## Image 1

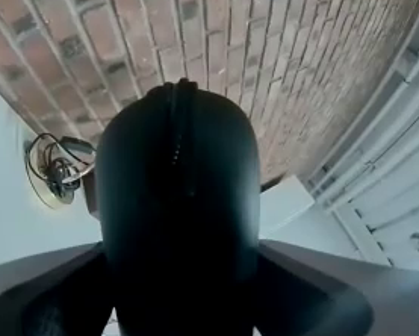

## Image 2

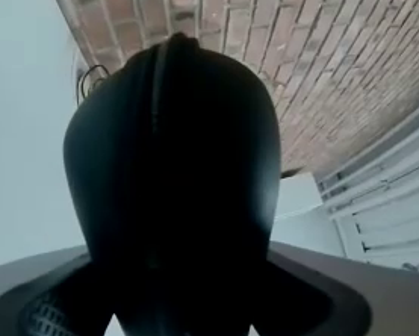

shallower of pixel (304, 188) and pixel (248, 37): pixel (248, 37)
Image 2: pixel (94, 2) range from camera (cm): 30.3
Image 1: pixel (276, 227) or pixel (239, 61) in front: pixel (239, 61)
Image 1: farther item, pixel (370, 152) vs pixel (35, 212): pixel (370, 152)
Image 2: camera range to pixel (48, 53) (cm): 26.0
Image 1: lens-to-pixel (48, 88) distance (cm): 35.8
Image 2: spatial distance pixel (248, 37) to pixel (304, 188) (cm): 148.7
